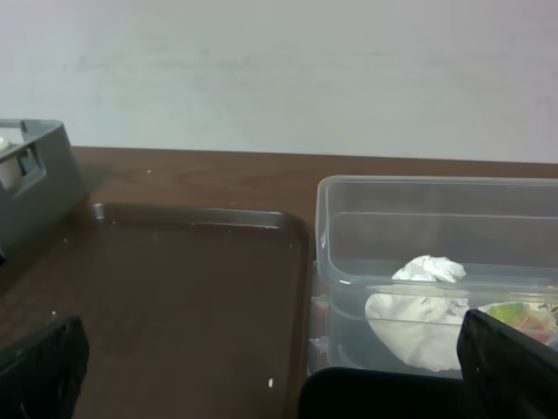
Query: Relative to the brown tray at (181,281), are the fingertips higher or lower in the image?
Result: In the image, the fingertips appear lower than the brown tray at (181,281).
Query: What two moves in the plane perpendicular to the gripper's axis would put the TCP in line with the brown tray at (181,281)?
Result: Go 3.2 inches left and 5.5 inches down.
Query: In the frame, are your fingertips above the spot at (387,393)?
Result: Yes.
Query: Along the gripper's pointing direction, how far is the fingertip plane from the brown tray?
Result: Approximately 8.8 inches.
